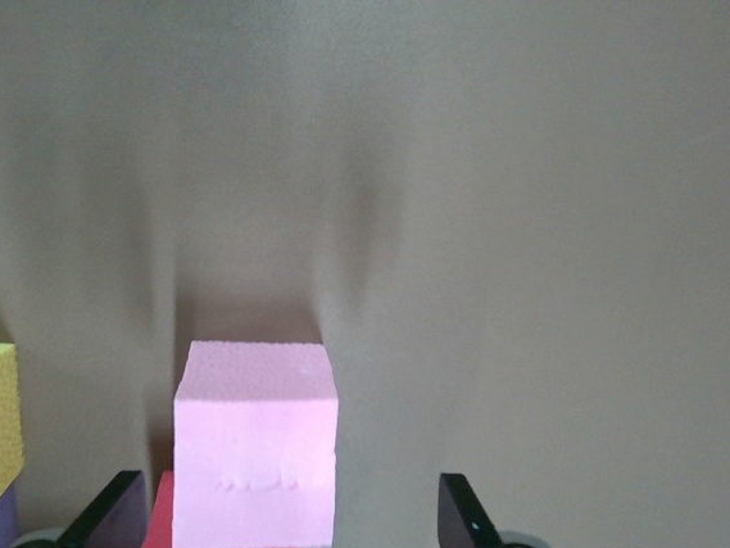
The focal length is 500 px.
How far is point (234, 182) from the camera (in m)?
0.206
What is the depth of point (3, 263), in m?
0.203
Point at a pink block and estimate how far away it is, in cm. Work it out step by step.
Pixel: (255, 403)
Opposite edges: (175, 447), (334, 450)
Apparent span = √((334 - 175)² + (450 - 447)²) = 159 px
Actual span ≈ 5.3 cm
Depth = focal length · actual span / apparent span = 500 · 5.3 / 159 = 16.7 cm
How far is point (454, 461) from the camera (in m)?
0.260
